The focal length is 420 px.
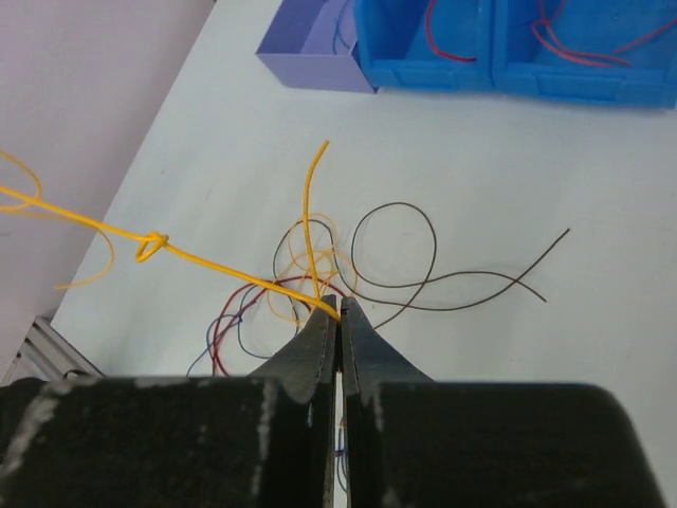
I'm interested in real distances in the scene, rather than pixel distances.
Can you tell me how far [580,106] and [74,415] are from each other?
0.479 m

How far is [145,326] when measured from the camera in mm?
606

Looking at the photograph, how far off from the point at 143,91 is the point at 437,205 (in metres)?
0.653

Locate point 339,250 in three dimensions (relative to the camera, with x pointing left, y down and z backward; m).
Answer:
(0.005, -0.007, -0.487)

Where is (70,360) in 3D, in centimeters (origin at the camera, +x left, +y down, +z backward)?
(44.3, 16.8, -66.4)

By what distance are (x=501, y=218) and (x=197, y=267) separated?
1.355 feet

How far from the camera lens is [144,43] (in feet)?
2.517

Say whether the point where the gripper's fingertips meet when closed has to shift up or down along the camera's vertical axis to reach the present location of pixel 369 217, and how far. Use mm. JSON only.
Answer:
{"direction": "up", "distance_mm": 62}

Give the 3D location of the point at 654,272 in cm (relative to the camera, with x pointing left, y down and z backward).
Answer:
(-25.4, 1.3, -33.4)

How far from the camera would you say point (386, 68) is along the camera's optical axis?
1.533 ft

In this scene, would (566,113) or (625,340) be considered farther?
(566,113)

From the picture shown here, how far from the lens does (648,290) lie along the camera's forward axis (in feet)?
1.089

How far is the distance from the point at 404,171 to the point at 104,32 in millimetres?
614

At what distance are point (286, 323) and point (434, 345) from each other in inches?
7.07

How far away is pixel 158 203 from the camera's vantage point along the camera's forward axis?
2.248 feet

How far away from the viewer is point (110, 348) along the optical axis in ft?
2.063

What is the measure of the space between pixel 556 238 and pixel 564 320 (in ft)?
0.246

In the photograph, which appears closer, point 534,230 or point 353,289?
point 534,230

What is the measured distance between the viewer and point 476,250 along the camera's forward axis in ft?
1.344

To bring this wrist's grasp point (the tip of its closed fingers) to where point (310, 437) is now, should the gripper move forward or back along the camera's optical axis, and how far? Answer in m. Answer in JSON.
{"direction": "back", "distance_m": 0.101}

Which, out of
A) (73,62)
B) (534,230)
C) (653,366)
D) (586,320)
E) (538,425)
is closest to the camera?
(538,425)

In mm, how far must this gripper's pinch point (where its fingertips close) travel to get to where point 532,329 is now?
277

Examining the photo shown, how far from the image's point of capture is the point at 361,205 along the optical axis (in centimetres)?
49.1

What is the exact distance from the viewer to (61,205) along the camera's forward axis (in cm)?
73.4

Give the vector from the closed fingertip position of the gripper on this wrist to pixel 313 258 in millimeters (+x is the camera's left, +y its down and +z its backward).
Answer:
(34, -14, -349)

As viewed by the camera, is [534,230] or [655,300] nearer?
[655,300]

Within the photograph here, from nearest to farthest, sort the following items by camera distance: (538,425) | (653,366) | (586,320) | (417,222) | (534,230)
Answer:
(538,425)
(653,366)
(586,320)
(534,230)
(417,222)
